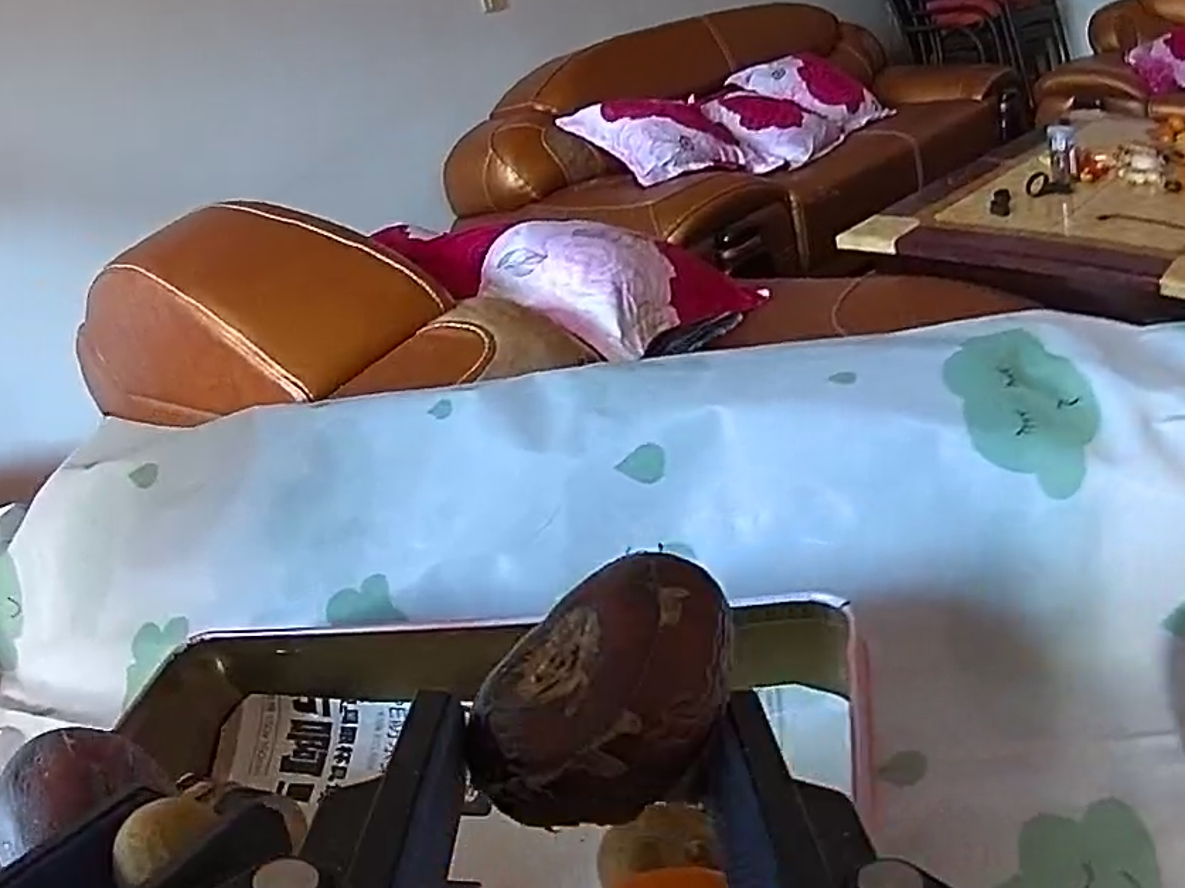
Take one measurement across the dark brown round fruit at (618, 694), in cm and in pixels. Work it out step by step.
Actual span ≈ 4.1 cm
Opposite edges: (502, 811), (721, 592)
Span in pixels = sqrt((721 - 502)^2 + (811 - 592)^2) = 310 px
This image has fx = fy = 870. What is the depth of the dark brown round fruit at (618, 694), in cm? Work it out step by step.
Distance from the camera = focal length * actual span / span in pixels = 870 * 4.1 / 310 = 11.5 cm
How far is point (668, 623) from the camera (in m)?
0.11
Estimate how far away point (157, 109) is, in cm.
200.1
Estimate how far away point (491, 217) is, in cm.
245.3
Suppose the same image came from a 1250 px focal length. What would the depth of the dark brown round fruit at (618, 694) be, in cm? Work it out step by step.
Distance from the camera = focal length * actual span / span in pixels = 1250 * 4.1 / 310 = 16.5 cm
